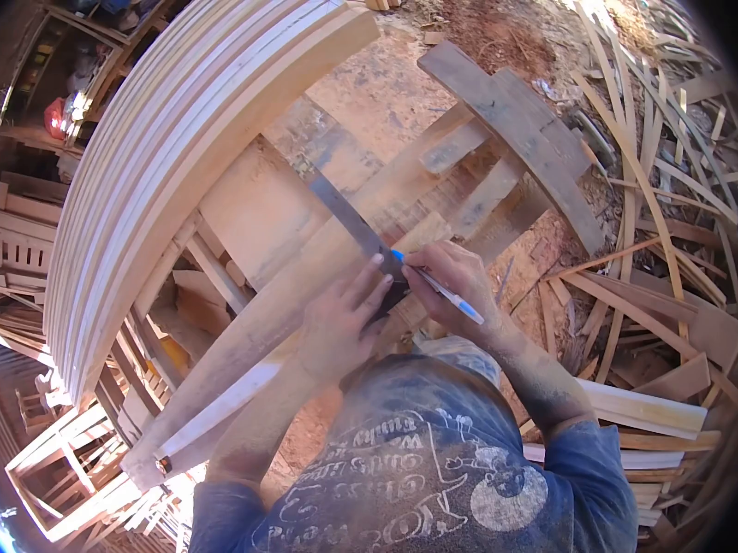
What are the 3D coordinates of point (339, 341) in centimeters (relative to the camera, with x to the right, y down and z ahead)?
(-3.6, 8.0, 34.2)

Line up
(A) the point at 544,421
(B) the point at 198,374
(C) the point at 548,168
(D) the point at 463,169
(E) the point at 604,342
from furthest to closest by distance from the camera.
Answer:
(E) the point at 604,342, (B) the point at 198,374, (D) the point at 463,169, (C) the point at 548,168, (A) the point at 544,421

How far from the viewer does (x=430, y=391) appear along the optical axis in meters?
0.33

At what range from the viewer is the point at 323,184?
0.37m

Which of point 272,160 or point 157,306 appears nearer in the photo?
point 272,160

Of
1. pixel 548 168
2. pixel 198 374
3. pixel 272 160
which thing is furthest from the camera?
pixel 198 374

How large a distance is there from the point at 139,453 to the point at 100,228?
3.429 ft

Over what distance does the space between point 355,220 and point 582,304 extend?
127.3 centimetres

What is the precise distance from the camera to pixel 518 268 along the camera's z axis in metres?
1.18

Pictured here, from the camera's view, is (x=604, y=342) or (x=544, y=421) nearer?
(x=544, y=421)

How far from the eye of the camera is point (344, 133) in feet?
1.50

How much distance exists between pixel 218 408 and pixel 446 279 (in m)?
0.49

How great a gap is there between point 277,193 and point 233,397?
15.86 inches

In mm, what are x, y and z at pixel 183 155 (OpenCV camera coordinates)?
(-347, -236, 418)

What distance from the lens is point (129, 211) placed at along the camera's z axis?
465 mm

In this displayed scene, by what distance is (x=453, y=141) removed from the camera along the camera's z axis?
37.5 centimetres

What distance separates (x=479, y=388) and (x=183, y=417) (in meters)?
0.80

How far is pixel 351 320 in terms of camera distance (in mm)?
342

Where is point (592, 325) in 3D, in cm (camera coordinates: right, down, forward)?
(106.7, 22.0, 101.9)

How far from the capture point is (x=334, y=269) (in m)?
0.47

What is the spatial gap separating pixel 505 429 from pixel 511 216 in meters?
0.32

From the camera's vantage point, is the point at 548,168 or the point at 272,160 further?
the point at 272,160

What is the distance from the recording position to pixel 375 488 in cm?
20.4
